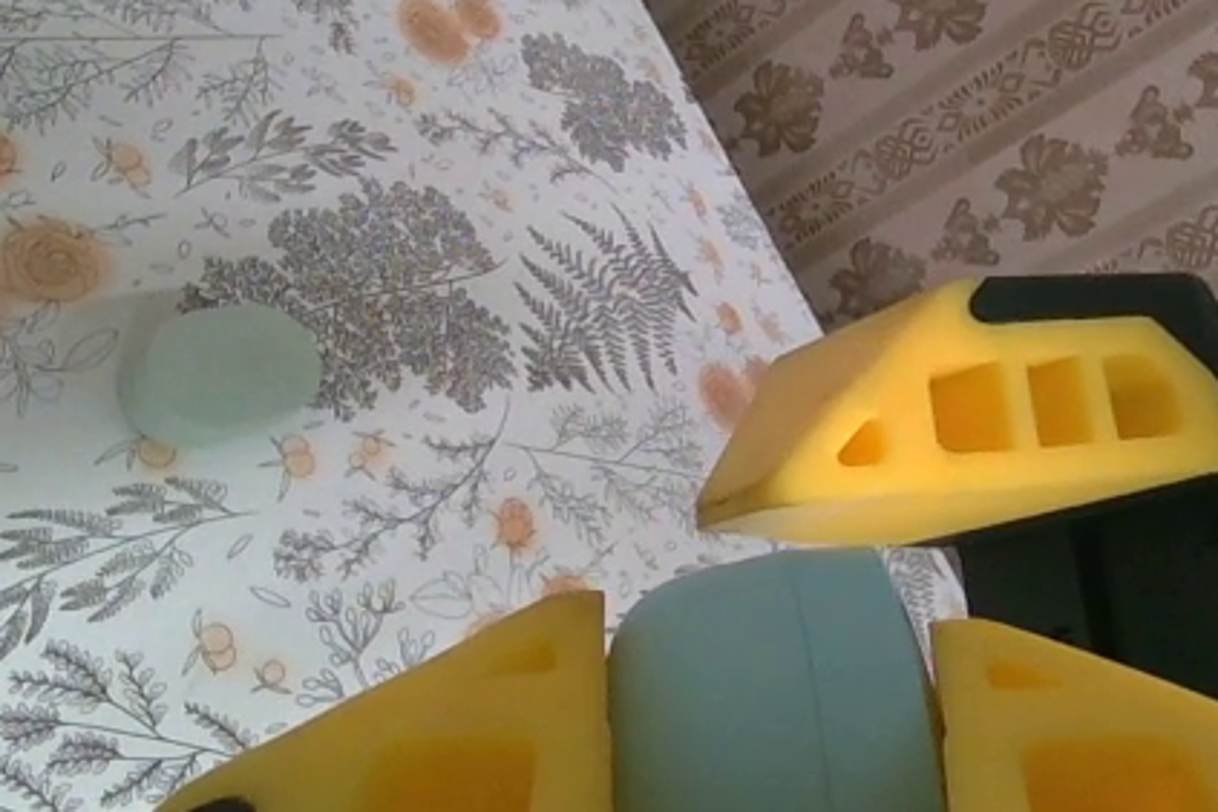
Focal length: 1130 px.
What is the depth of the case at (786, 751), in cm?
7.3
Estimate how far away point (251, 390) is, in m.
0.35
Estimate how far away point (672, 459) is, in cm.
53.5
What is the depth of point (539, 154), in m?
0.57
